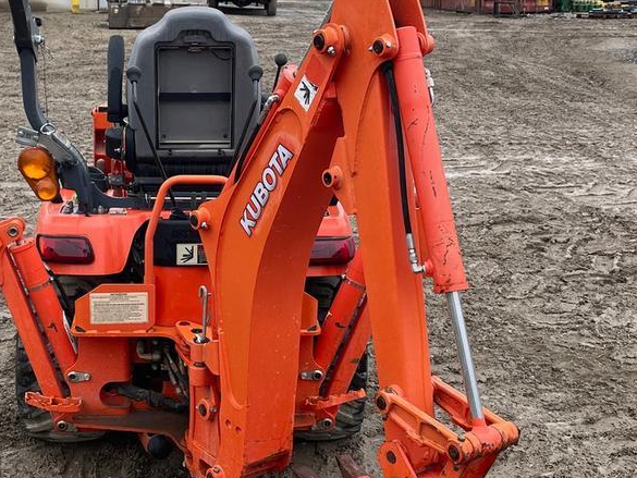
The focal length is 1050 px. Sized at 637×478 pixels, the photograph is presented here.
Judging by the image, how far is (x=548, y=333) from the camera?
233 inches

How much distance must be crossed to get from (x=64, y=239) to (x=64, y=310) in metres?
0.33

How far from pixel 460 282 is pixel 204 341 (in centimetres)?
119

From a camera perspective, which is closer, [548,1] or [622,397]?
[622,397]

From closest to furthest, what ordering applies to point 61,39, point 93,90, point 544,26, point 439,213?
point 439,213 < point 93,90 < point 61,39 < point 544,26

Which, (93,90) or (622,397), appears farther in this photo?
(93,90)

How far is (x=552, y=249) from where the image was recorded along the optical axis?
292 inches

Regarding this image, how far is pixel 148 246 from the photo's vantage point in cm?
365

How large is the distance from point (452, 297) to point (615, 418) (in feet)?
8.97

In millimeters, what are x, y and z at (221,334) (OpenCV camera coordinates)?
(-298, 293, 3218)

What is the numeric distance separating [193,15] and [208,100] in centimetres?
37

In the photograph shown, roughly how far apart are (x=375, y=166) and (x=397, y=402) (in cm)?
56

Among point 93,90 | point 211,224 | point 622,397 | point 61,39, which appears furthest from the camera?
point 61,39

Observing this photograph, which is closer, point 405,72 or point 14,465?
point 405,72

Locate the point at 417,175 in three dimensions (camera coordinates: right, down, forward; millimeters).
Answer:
(229, -149, 2484)

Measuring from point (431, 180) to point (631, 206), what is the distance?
6516 mm

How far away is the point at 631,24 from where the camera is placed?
24407 mm

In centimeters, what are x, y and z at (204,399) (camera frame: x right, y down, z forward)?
(-37, 51, 338)

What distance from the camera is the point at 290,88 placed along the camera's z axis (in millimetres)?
2834

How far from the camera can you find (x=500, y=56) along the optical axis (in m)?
18.2

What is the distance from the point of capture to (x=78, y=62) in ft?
50.6

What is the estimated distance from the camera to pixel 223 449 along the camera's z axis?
3258 millimetres

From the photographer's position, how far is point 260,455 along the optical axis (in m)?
3.21
